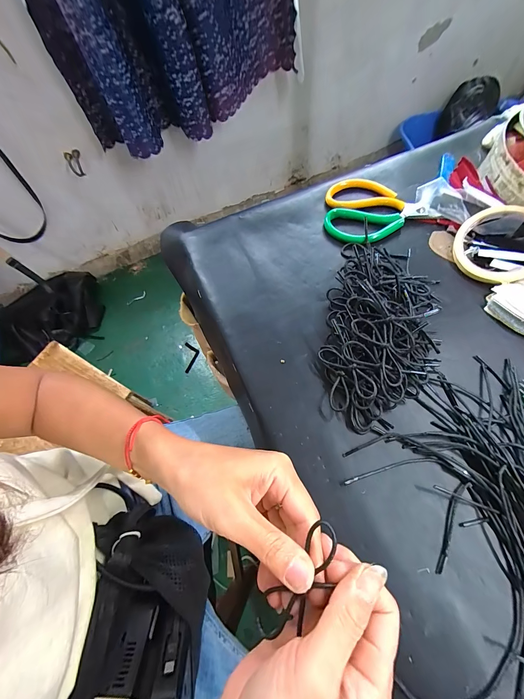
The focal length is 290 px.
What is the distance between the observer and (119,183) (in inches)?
43.69

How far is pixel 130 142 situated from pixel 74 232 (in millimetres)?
487

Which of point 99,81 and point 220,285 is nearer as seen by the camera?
point 220,285

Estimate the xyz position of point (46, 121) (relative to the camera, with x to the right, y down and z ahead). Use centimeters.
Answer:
(-63.1, -67.3, 89.8)

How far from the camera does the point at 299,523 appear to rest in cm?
17.8

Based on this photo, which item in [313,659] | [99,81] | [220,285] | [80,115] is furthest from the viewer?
[80,115]

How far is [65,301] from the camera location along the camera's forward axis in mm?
1163

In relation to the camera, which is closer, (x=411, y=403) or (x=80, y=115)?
(x=411, y=403)

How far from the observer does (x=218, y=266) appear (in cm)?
36.9

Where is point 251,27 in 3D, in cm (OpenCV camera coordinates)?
(-2.4, -91.1, 83.1)

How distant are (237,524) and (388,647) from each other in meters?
0.10

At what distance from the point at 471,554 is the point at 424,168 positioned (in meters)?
0.48

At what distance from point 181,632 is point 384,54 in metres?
1.59

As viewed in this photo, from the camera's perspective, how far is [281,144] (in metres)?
1.18

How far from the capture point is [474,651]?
0.683 feet

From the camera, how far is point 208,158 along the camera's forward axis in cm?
111.5

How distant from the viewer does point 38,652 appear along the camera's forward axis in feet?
0.68

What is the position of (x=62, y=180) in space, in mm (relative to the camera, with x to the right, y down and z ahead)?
(-683, -586, 1049)

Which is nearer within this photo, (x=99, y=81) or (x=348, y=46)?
(x=99, y=81)

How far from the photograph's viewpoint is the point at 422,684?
0.661ft

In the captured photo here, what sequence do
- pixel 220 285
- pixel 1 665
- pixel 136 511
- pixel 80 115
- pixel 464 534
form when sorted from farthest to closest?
pixel 80 115 > pixel 220 285 > pixel 136 511 > pixel 464 534 > pixel 1 665

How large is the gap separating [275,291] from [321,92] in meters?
1.09

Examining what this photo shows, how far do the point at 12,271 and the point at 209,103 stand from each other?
37.52 inches
